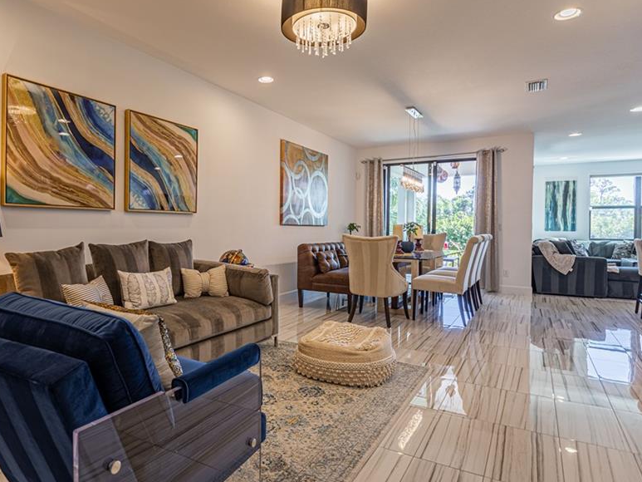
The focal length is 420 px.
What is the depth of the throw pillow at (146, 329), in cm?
143.0
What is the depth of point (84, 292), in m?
2.703
